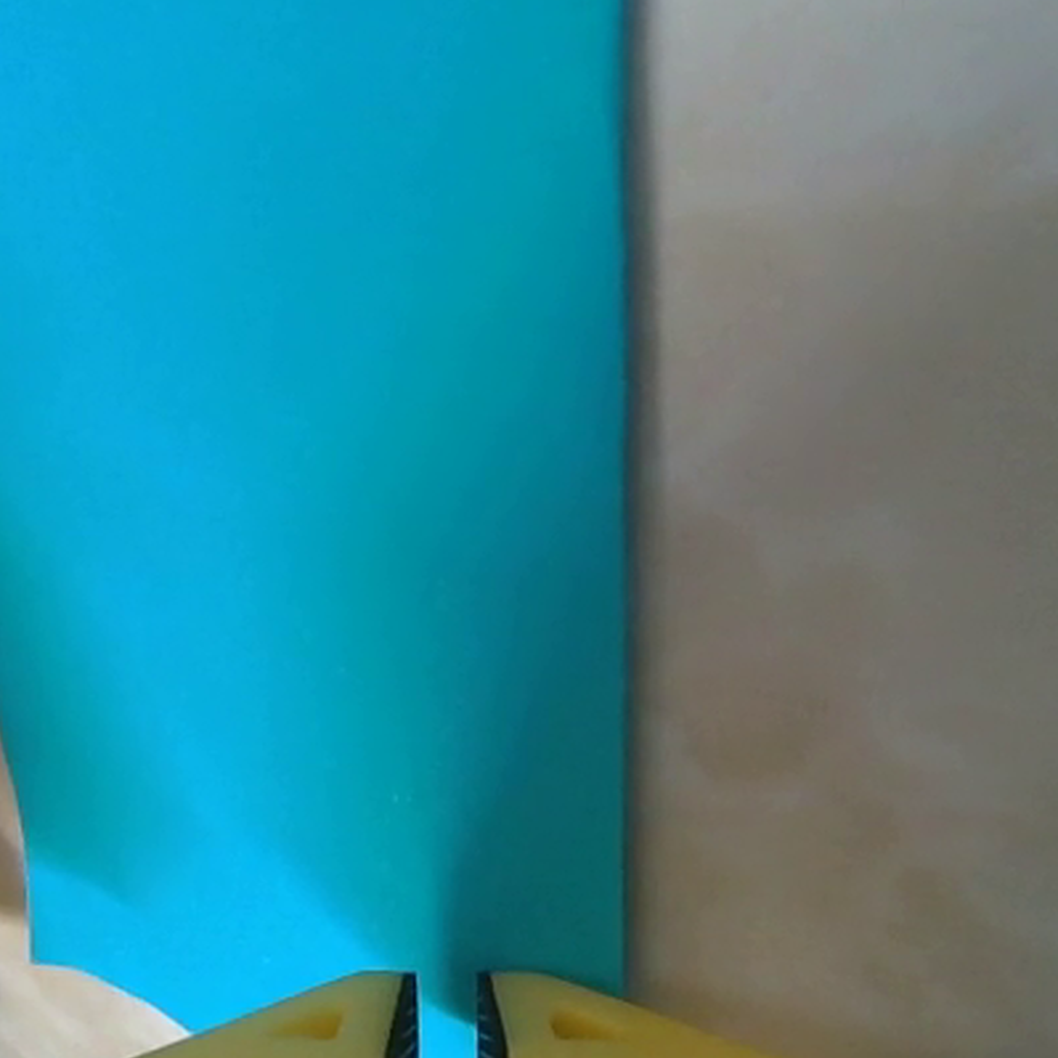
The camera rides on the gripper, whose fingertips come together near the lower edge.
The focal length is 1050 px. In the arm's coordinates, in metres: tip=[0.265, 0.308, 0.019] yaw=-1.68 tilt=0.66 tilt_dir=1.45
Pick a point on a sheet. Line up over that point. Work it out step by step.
Sheet: pixel (285, 510)
Going straight down, the gripper lands at: (497, 973)
Gap right in the image: about -0.024 m
Gap up in the image: about 0.041 m
Image right, in the arm's axes = (cos(yaw), sin(yaw)) = (cos(-1.68), sin(-1.68)) = (-0.109, -0.994)
Image up, in the arm's axes = (-sin(yaw), cos(yaw)) = (0.994, -0.109)
Move = gap right * image right + gap up * image up = -0.024 * (-0.109, -0.994) + 0.041 * (0.994, -0.109) = (0.043, 0.019) m
Target = tip + move = (0.265, 0.308) + (0.043, 0.019) = (0.308, 0.327) m
Distance to move = sqrt(0.043^2 + 0.019^2) = 0.047 m
Lined up before moving (within 0.02 m)? 0.047 >= 0.02, so no
